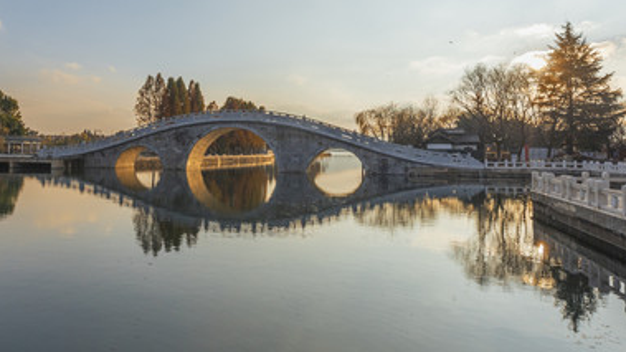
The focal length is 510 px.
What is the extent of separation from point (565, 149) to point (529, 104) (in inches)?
252

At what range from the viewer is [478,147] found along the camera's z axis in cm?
5088

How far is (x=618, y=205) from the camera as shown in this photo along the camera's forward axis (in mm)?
14851

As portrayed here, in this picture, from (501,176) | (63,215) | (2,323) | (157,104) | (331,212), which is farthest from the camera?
(157,104)

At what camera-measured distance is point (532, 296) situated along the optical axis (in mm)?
9278

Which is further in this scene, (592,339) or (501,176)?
(501,176)

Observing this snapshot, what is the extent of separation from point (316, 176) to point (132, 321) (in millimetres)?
43479

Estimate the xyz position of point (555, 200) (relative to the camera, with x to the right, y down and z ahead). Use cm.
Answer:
(791, 85, 1827)

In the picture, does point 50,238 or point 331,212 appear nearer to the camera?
point 50,238

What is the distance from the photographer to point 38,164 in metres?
47.3

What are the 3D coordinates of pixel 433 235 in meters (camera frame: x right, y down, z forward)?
(3.38, 1.73, 15.28)

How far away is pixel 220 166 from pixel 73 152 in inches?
656

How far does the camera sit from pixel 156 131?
1689 inches

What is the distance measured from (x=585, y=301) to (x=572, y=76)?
125 feet

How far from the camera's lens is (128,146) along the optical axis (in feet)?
147

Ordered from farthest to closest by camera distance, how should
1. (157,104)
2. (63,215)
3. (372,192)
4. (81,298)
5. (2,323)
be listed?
1. (157,104)
2. (372,192)
3. (63,215)
4. (81,298)
5. (2,323)

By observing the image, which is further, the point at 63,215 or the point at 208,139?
the point at 208,139

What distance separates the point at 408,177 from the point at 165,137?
20669 millimetres

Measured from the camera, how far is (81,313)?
697 cm

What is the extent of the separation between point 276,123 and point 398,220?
926 inches

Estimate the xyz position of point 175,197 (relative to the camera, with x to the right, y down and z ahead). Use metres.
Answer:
(-6.90, 1.08, 24.54)

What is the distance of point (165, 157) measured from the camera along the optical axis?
43779 millimetres

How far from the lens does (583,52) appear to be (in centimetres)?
4334
